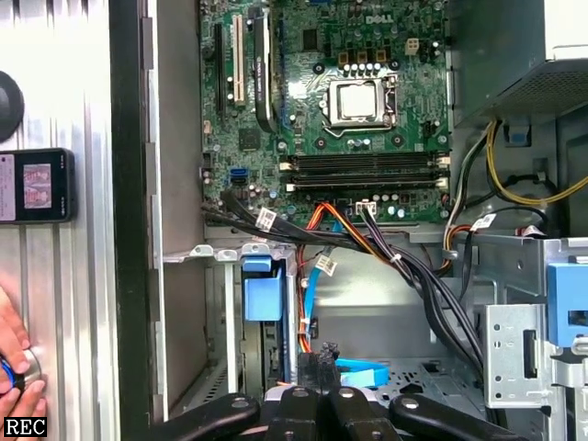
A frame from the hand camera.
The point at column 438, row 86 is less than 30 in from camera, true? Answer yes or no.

Yes

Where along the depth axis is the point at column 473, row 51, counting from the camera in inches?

12.3 in

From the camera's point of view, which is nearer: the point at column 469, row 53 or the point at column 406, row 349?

The point at column 469, row 53

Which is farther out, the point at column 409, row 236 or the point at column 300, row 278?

The point at column 409, row 236

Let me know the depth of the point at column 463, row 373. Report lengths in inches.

13.3 in

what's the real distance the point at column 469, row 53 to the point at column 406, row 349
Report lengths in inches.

11.4 in

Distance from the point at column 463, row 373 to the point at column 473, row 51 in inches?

11.4 in

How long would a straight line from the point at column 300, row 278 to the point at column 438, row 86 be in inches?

9.1 in

